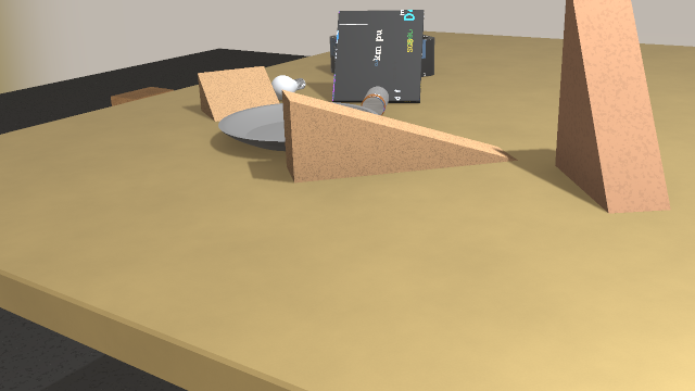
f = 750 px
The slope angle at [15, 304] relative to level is 90 degrees.
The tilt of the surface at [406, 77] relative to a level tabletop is 56 degrees.
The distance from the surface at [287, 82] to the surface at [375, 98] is 145 millimeters.
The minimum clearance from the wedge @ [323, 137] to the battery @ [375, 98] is 134 millimeters.
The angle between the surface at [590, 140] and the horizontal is 90 degrees.
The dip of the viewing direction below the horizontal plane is 20 degrees.
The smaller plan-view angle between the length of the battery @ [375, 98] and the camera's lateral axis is 82 degrees.
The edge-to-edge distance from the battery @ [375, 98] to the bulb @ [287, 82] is 102 millimeters.
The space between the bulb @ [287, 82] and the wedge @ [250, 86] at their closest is 8 millimeters.
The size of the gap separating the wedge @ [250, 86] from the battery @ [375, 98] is 94 millimeters.
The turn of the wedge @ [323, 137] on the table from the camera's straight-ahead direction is 78 degrees.
